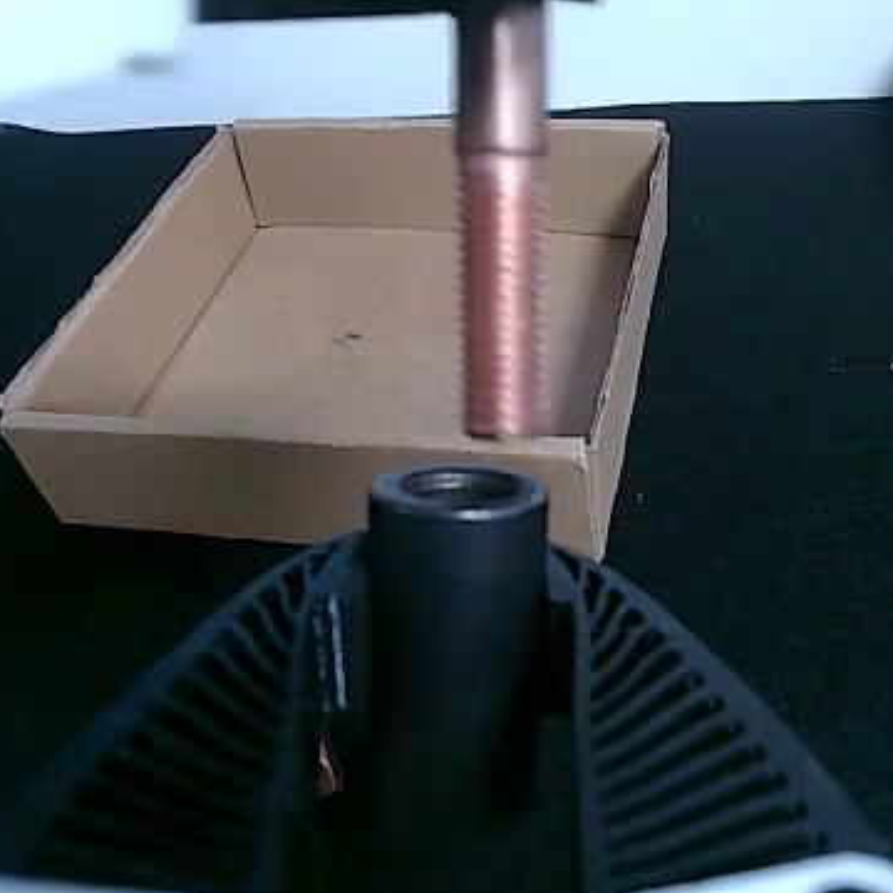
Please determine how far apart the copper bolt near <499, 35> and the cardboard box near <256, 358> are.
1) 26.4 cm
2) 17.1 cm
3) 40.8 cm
1
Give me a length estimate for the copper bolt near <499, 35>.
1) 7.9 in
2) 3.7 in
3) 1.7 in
3
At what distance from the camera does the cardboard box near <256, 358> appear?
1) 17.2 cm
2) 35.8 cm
2
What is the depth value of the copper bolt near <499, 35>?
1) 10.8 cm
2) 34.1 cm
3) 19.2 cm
1
